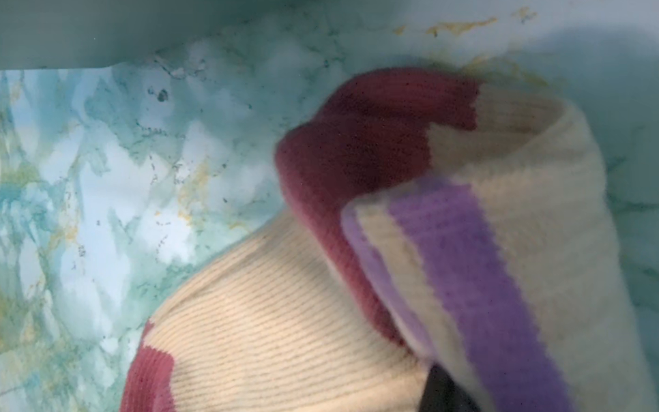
Now determine: the surface at x=492, y=372 or the surface at x=5, y=247, which is farther from the camera?
=> surface at x=5, y=247
Compare the surface at x=642, y=290 with the surface at x=221, y=110: which one is closer to the camera?
=> surface at x=642, y=290
Distance of the surface at x=492, y=372 relative to the surface at x=123, y=120? [cm] Leave out the unit.
=> 21.1
Distance of the surface at x=291, y=105 from the lens? [cm] Leave out the unit.
=> 14.4
Compared with the surface at x=123, y=120, is the surface at x=196, y=120 closer to the camera?
=> yes
